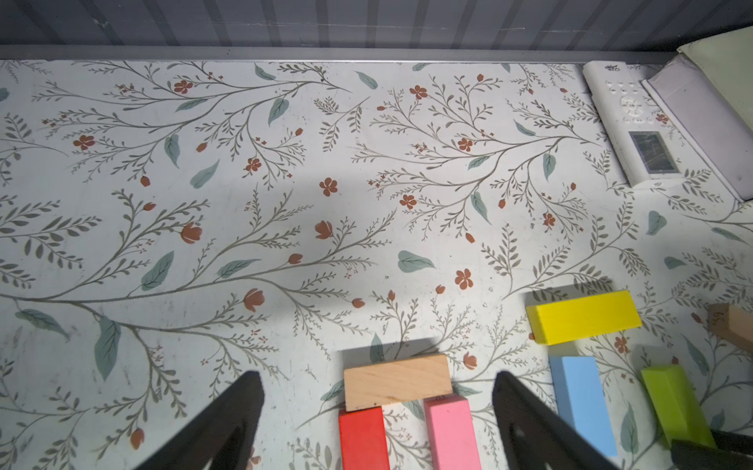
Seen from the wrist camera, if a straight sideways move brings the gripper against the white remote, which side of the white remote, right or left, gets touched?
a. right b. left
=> b
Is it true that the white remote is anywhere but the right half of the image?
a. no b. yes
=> a
